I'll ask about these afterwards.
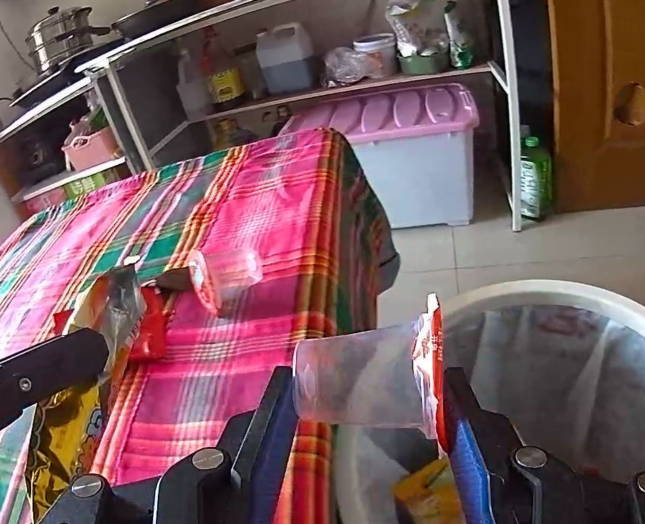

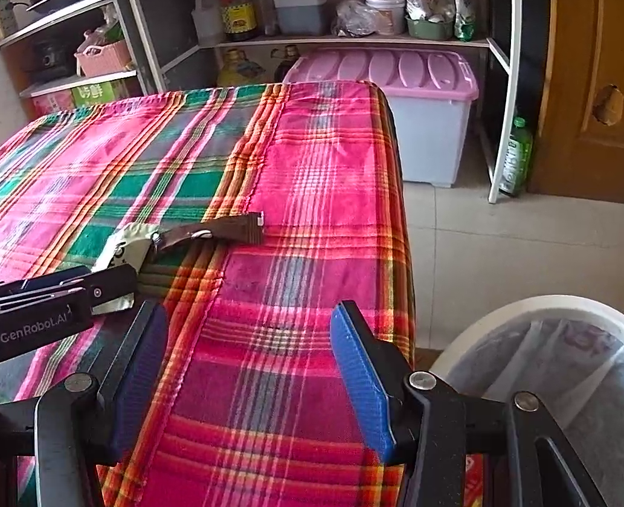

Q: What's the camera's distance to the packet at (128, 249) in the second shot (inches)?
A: 8.9
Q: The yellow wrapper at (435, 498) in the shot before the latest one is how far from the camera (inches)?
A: 10.1
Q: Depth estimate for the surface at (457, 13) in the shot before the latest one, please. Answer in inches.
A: 39.6
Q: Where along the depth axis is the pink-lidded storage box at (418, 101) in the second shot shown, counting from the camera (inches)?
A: 33.9
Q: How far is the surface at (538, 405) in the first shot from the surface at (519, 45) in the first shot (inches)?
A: 39.1
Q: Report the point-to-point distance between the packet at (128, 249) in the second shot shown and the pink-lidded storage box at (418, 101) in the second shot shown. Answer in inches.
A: 33.0
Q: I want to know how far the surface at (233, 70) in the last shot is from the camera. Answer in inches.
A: 47.7
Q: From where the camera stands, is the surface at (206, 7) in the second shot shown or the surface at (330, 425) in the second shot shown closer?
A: surface at (330, 425) in the second shot shown
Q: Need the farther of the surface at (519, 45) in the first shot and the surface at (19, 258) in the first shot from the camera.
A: surface at (519, 45) in the first shot
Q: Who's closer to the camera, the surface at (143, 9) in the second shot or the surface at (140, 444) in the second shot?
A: surface at (140, 444) in the second shot
